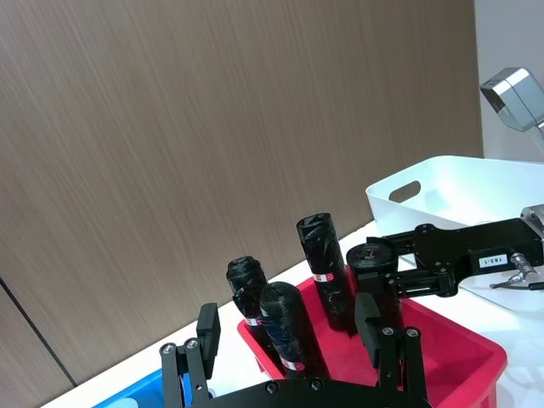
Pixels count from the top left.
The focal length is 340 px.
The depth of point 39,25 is 0.420 m.
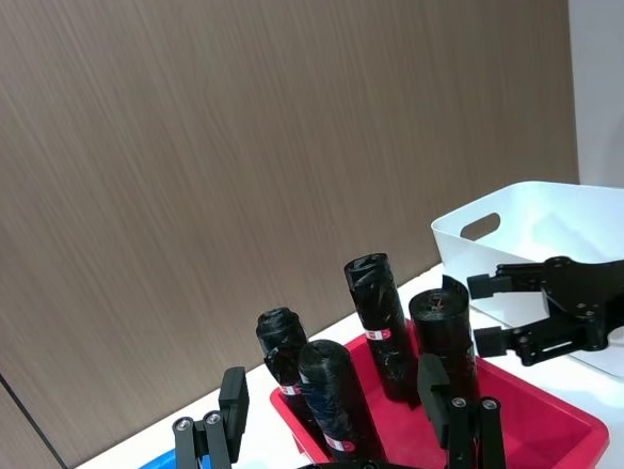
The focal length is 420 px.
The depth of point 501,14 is 0.687 m.
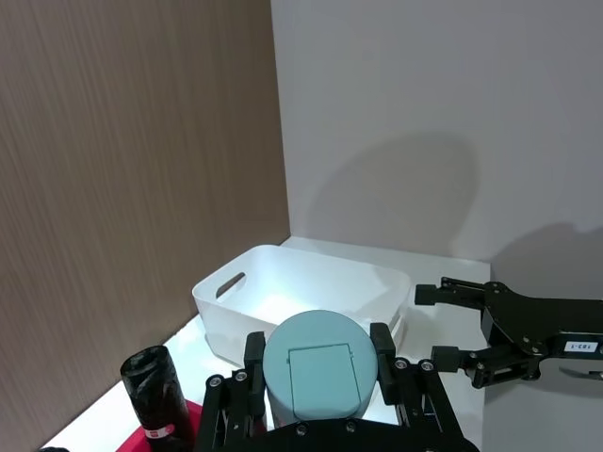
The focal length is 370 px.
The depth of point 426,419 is 0.145 m.
